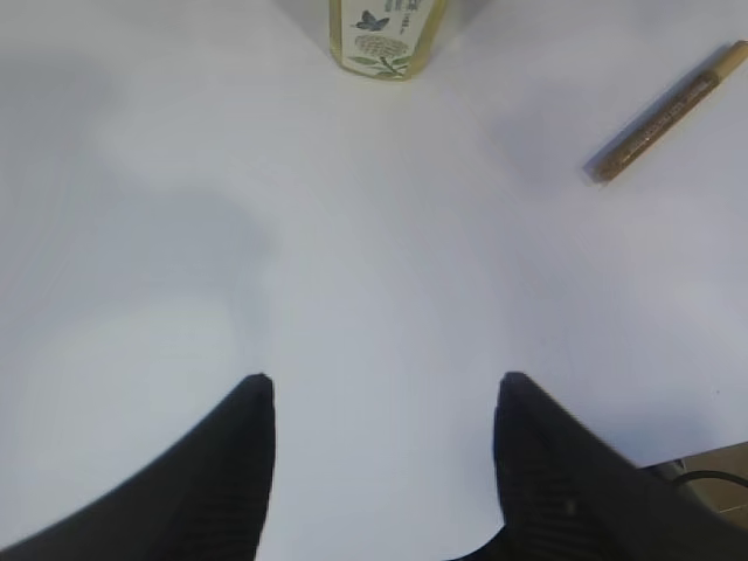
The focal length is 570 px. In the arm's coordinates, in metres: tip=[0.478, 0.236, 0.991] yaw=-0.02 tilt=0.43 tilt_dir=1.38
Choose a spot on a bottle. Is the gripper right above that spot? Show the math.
Bottle: pixel (380, 37)
Where the gripper would land: (350, 337)
Gap right in the image: about 0.011 m
Gap up in the image: about 0.153 m
Image right, in the arm's axes = (cos(yaw), sin(yaw)) = (cos(-0.02), sin(-0.02)) = (1.000, -0.020)
Image up, in the arm's axes = (-sin(yaw), cos(yaw)) = (0.020, 1.000)
Move = gap right * image right + gap up * image up = 0.011 * (1.000, -0.020) + 0.153 * (0.020, 1.000) = (0.014, 0.153) m
Target = tip + move = (0.478, 0.236) + (0.014, 0.153) = (0.492, 0.389) m
Distance to move = sqrt(0.014^2 + 0.153^2) = 0.154 m
Lined up (within 0.02 m)? 0.154 >= 0.02, so no
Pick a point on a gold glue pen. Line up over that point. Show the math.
Gold glue pen: pixel (676, 108)
Where the gripper would land: (350, 337)
Gap right in the image: about 0.194 m
Gap up in the image: about 0.140 m
Image right, in the arm's axes = (cos(yaw), sin(yaw)) = (cos(-0.02), sin(-0.02)) = (1.000, -0.020)
Image up, in the arm's axes = (-sin(yaw), cos(yaw)) = (0.020, 1.000)
Move = gap right * image right + gap up * image up = 0.194 * (1.000, -0.020) + 0.140 * (0.020, 1.000) = (0.197, 0.136) m
Target = tip + move = (0.478, 0.236) + (0.197, 0.136) = (0.675, 0.372) m
Distance to move = sqrt(0.197^2 + 0.136^2) = 0.239 m
Already lined up (within 0.02 m)? 0.239 >= 0.02, so no
